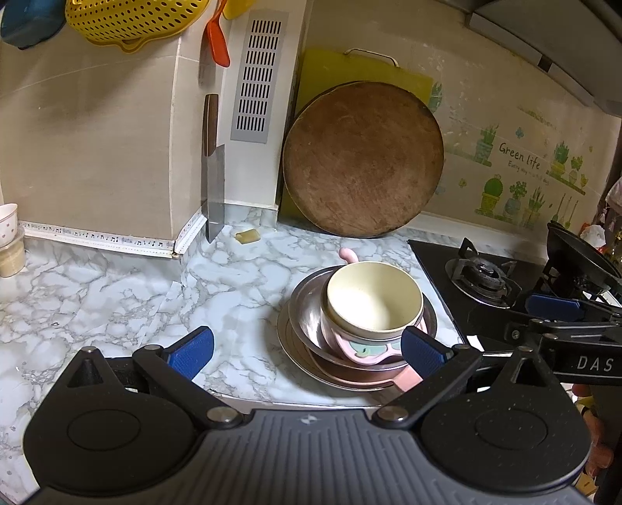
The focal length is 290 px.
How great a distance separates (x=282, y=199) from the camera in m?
0.713

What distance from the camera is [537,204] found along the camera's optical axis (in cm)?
80.6

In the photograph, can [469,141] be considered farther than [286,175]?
Yes

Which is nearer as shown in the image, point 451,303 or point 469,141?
point 451,303

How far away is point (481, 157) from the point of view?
2.420ft

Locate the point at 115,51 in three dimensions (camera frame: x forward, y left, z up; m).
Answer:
(0.271, 0.280, 0.302)

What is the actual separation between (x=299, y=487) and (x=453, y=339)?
50.1cm

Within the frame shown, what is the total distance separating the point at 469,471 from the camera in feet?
0.121

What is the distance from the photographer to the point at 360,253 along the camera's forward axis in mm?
671

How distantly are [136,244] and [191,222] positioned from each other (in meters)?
0.118

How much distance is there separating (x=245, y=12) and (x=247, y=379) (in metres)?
0.679

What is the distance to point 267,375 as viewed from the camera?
1.141ft

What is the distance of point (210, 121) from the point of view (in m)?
0.472

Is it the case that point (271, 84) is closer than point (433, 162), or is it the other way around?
point (271, 84)

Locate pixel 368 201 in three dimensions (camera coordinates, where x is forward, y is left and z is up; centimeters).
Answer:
(67.6, -14.6, 13.6)

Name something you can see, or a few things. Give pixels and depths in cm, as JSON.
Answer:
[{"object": "small yellow block", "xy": [247, 236], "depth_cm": 62.6}, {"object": "round wooden board", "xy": [364, 159], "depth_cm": 61.4}, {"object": "steel plate", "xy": [288, 342], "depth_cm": 35.8}, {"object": "handle", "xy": [360, 350], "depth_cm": 28.9}, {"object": "black gas hob", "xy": [486, 280], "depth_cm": 57.3}, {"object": "marble counter", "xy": [97, 295], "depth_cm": 39.7}]

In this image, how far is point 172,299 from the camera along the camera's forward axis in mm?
434

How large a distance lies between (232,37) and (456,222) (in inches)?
32.18
